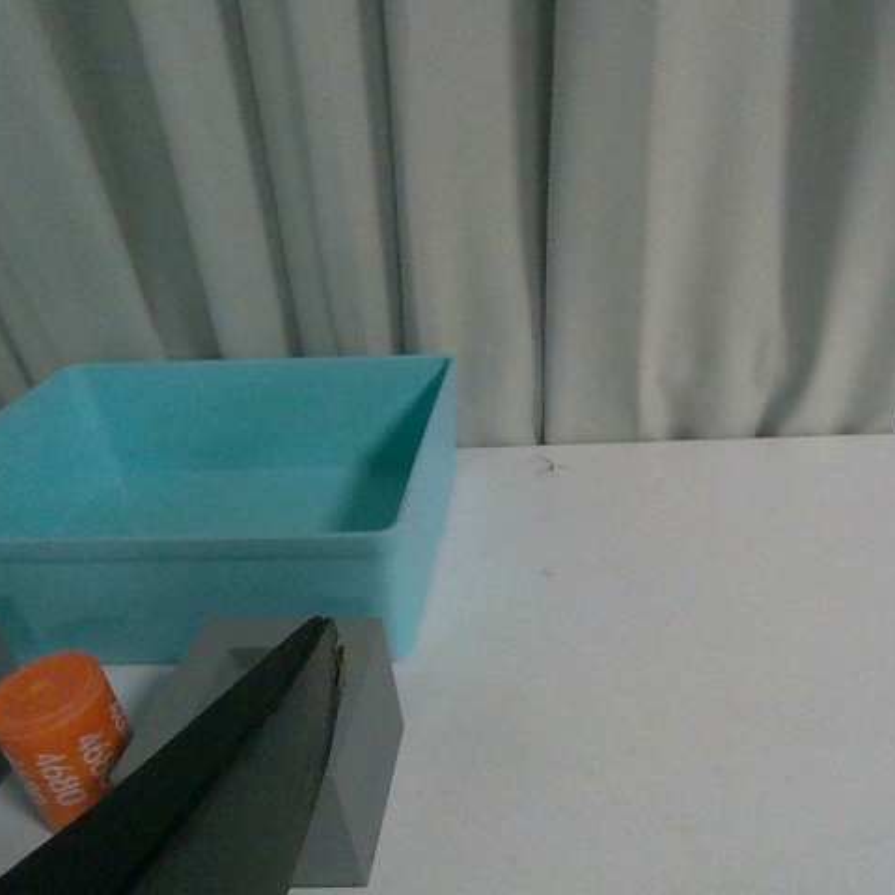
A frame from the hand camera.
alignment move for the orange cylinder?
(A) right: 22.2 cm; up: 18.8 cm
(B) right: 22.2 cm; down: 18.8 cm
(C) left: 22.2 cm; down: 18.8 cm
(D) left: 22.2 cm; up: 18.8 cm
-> C
